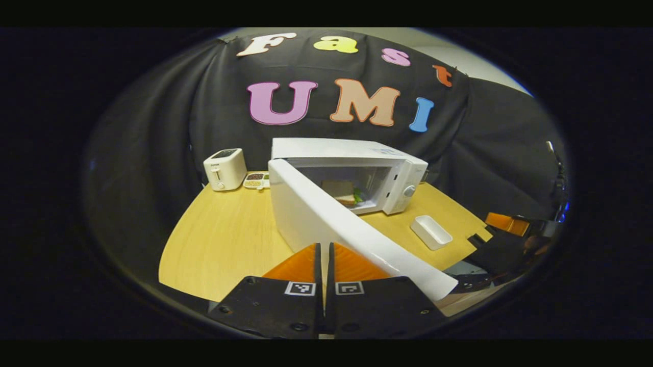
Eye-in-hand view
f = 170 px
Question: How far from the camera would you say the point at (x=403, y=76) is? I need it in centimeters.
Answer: 58.5

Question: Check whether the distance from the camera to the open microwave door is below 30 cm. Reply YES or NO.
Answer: YES

